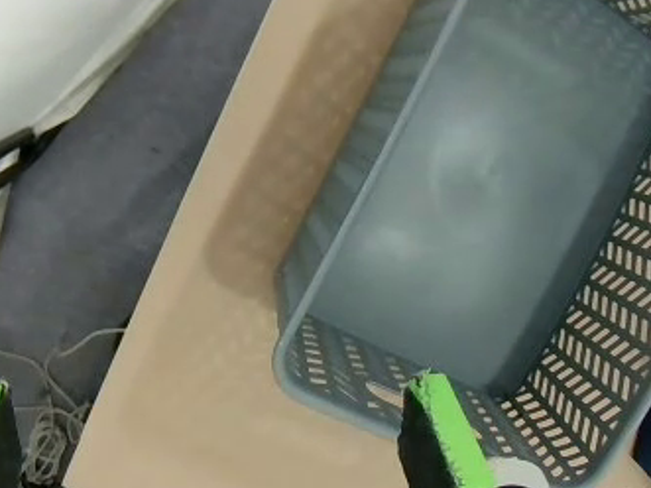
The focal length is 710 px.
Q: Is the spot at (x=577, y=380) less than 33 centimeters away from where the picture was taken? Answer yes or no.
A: No
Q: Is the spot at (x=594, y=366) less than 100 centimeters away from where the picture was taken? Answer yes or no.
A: Yes
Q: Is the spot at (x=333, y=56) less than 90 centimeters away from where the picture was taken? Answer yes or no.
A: Yes
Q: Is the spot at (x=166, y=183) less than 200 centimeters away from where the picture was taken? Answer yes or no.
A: Yes
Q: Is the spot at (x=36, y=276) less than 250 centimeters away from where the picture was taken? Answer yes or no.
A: Yes
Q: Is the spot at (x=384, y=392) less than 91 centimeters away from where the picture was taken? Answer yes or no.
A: Yes
